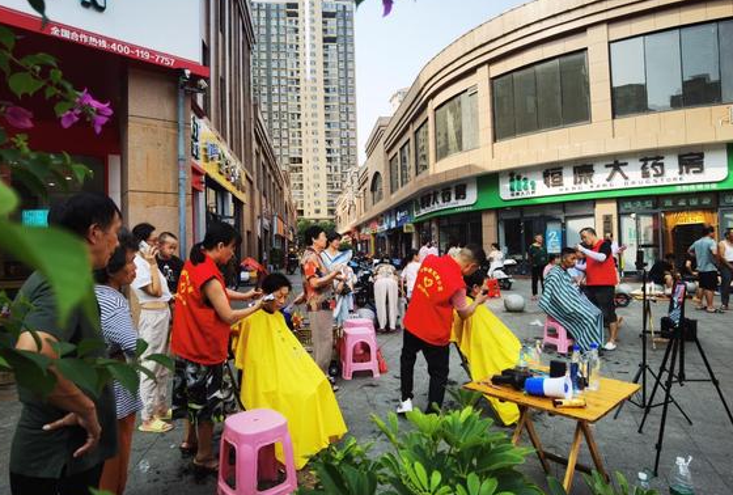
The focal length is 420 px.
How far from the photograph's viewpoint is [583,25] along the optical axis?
1497 centimetres

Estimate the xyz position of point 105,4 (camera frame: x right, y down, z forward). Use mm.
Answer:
(-3658, -3399, 5785)

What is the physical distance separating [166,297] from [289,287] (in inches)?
55.7

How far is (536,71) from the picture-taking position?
16.4 meters

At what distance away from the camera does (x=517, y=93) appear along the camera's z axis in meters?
16.9

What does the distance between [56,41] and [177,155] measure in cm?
215

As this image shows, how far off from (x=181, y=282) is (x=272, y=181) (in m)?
30.9

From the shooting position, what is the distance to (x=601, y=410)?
2.96 m

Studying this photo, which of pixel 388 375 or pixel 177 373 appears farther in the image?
pixel 388 375

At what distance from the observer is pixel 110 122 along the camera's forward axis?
6992 millimetres

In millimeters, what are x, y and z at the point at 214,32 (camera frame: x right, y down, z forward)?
(-4271, -6021, 11640)

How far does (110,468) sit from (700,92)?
17.7m

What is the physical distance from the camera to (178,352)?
11.1 ft

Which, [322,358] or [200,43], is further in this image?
[200,43]

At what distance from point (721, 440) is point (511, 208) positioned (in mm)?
14386

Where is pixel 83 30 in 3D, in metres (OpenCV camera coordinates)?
(-3.83, -2.93, 5.58)

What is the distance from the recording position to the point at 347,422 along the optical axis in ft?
14.1

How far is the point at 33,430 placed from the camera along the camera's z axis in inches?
69.5

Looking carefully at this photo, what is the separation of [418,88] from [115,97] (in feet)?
59.3

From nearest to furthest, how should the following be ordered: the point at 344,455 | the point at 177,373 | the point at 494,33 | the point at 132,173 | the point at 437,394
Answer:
the point at 344,455 < the point at 177,373 < the point at 437,394 < the point at 132,173 < the point at 494,33

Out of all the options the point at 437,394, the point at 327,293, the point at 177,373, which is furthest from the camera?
the point at 327,293

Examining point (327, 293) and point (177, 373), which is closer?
point (177, 373)

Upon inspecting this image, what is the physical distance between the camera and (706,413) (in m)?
4.44
